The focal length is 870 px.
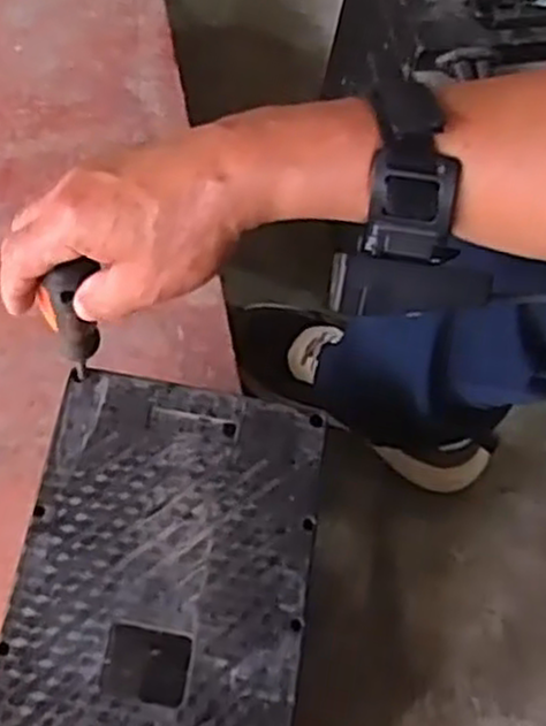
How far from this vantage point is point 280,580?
557 mm

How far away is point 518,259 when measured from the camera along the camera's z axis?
1.314 ft

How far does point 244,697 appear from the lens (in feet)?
1.75

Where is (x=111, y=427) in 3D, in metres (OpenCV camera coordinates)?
(-0.107, 0.041, 0.577)

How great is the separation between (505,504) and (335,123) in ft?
1.87

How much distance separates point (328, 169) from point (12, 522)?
446 millimetres

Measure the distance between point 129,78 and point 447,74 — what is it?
0.36 meters

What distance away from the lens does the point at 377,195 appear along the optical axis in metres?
0.38

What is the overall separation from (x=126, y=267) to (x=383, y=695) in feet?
1.75

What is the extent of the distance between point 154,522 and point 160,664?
80mm

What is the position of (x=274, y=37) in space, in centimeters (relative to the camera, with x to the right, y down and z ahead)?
(0.2, -39.9, 102.6)

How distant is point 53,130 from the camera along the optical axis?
821 mm

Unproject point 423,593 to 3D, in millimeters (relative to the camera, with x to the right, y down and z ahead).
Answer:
(132, 201, 826)

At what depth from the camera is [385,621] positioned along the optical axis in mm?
815

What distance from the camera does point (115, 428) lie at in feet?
1.89

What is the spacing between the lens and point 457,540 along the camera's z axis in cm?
83.8

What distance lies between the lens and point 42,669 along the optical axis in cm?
52.2

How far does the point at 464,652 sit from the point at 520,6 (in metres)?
0.55
